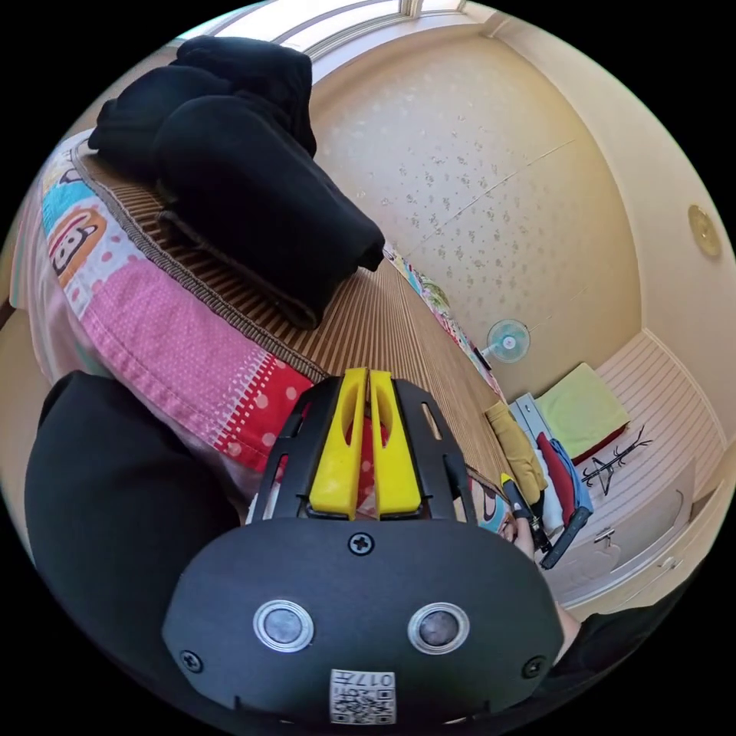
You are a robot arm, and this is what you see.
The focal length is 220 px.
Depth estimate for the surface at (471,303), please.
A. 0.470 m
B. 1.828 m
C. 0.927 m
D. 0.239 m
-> B
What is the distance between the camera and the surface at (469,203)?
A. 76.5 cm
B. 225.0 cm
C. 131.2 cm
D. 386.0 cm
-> C
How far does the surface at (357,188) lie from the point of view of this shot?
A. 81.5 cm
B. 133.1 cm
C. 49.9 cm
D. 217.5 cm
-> B
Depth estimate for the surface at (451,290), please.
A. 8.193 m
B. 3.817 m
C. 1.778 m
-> C
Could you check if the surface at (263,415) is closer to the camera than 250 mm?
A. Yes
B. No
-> A
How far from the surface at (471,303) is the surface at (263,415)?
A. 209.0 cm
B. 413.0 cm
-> A
